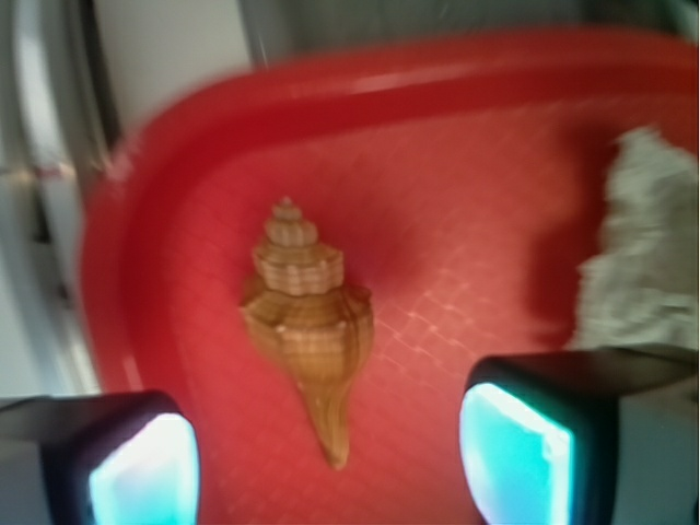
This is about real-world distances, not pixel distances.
Measured point to point, point column 359, row 226 and point column 611, row 252 are 2.9 inches apart.
Point column 103, row 202 appears at a camera distance of 3.5 inches.
In the real scene, point column 397, row 358 and point column 525, row 32 are separated by 4.1 inches, point to point.
The distance from the camera to point column 611, row 252 is 3.9 inches.
The estimated distance from point column 103, row 202 to point column 229, row 341 is 2.0 inches.
